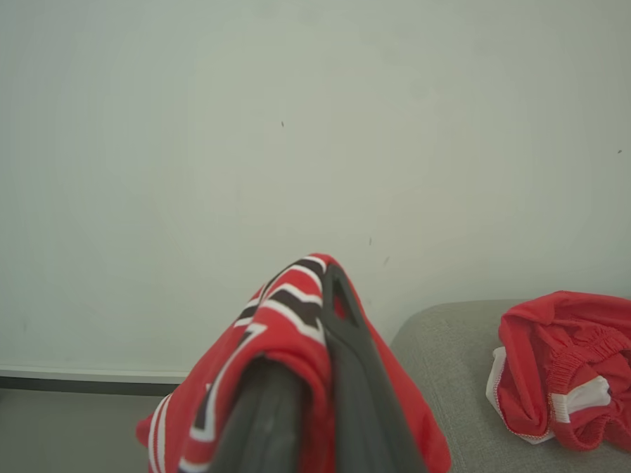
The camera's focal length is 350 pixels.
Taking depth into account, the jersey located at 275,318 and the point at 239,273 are 603 millimetres apart.
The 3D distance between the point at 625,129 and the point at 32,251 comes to 1087 millimetres.
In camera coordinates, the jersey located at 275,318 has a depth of 77 millimetres.
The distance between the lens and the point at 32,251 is 690 millimetres.
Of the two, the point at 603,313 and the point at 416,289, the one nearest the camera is the point at 603,313.
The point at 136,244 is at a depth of 664 millimetres.
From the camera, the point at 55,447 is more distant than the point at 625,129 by 143 millimetres.
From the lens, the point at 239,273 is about 662 millimetres away.
